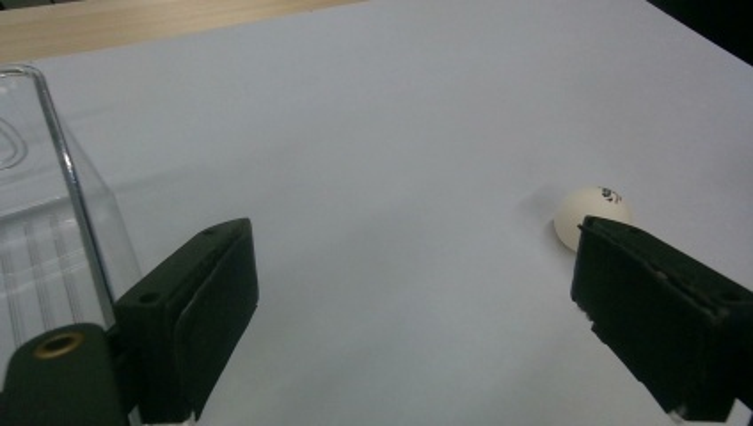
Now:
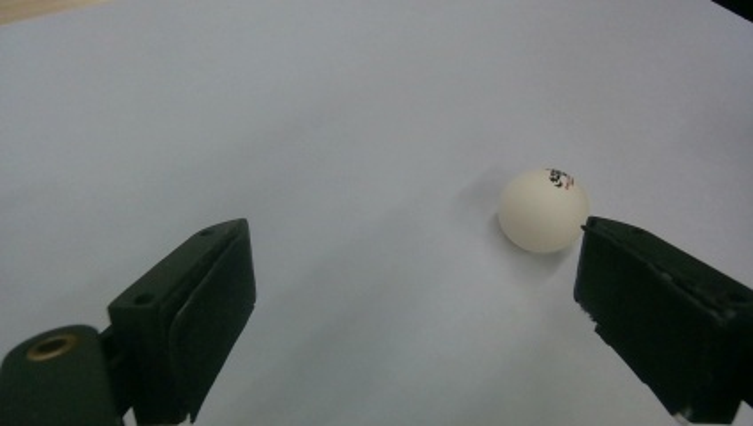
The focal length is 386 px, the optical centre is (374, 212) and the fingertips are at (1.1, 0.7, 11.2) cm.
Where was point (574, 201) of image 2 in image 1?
[621, 213]
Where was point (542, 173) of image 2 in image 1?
[595, 189]
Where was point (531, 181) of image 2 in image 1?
[585, 196]
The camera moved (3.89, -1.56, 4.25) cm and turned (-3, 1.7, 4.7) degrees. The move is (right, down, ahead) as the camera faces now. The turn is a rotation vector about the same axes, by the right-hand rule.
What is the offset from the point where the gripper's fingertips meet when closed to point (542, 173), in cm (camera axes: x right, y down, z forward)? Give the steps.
Same point in image 1: (595, 189)
Lens distortion: small
Without the rotation = (595, 189) rotated by (3, -1.7, -4.7) degrees = (578, 152)
Disparity in x = 578 - 542 = 36 px
Pixels from centre = 578 - 374 = 204 px
Depth = (focal length · move right - pixels from centre · move ahead) / disparity = (386 · 3.89 - 204 · 4.25) / 36 = (1501.54 - 867) / 36 = 634.54 / 36 = 17.6 cm
Right of the camera = (x - centre x) · depth / focal length = (542 - 374) · 17.6 / 386 = 7.7 cm
Down from the camera = (y - centre y) · depth / focal length = (173 - 212) · 17.6 / 386 = -1.8 cm
From the fingertips = (right, down, depth) - fingertips = (7.7, -1.8, 17.6) - (1.1, 0.7, 11.2) = (6.6, -2.5, 6.4) cm
Between the fingers? no
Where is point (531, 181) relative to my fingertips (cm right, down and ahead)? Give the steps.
Same point in image 1: (585, 196)
Lens distortion: small
Without the rotation = (585, 196) rotated by (3, -1.7, -4.7) degrees = (569, 160)
Disparity in x = 569 - 531 = 38 px
Pixels from centre = 569 - 374 = 195 px
Depth = (focal length · move right - pixels from centre · move ahead) / disparity = (386 · 3.89 - 195 · 4.25) / 38 = (1501.54 - 828.75) / 38 = 672.79 / 38 = 17.7 cm
Right of the camera = (x - centre x) · depth / focal length = (531 - 374) · 17.7 / 386 = 7.2 cm
Down from the camera = (y - centre y) · depth / focal length = (181 - 212) · 17.7 / 386 = -1.4 cm
From the fingertips = (right, down, depth) - fingertips = (7.2, -1.4, 17.7) - (1.1, 0.7, 11.2) = (6.1, -2.1, 6.5) cm
Between the fingers? no
